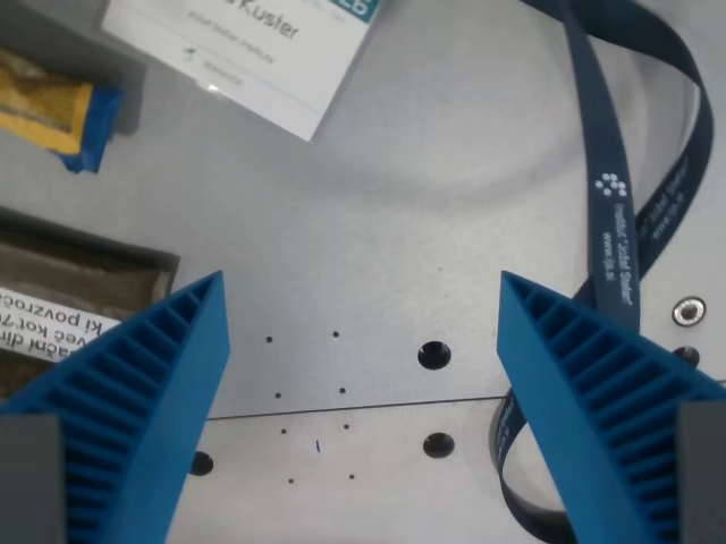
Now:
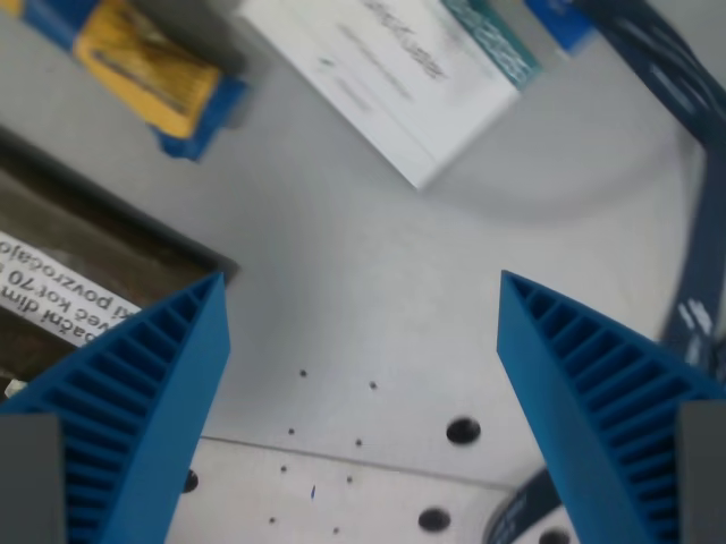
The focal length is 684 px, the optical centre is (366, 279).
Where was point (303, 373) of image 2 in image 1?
[269, 339]
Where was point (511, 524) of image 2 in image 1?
[505, 429]
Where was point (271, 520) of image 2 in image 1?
[290, 482]
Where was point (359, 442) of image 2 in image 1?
[342, 390]
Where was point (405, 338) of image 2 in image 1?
[350, 283]
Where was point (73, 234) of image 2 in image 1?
[26, 266]
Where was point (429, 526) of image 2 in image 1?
[435, 451]
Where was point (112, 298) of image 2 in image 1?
[79, 314]
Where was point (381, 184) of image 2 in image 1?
[278, 147]
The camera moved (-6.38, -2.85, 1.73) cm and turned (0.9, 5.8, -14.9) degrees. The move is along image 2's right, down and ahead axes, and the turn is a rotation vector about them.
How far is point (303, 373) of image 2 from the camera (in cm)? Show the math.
Match in image 1: (269, 339)
Lens distortion: small
Corrected for the turn = (269, 339) rotated by (-0.9, -5.8, 14.9) degrees = (184, 314)
Shift in x = 184 - 303 = -119 px
Pixels from centre = 184 - 366 = -182 px
Depth = (focal length * move right - pixels from centre * move ahead) / shift = (684 * (-6.38) - (-182) * 1.73) / (-119) = (-4363.92 - (-314.86)) / (-119) = -4049.06 / (-119) = 34.0 cm
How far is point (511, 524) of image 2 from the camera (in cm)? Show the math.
Match in image 1: (505, 429)
Lens distortion: small
Corrected for the turn = (505, 429) rotated by (-0.9, -5.8, 14.9) degrees = (391, 460)
Shift in x = 391 - 511 = -120 px
Pixels from centre = 391 - 366 = 25 px
Depth = (focal length * move right - pixels from centre * move ahead) / shift = (684 * (-6.38) - 25 * 1.73) / (-120) = (-4363.92 - 43.25) / (-120) = -4407.17 / (-120) = 36.7 cm
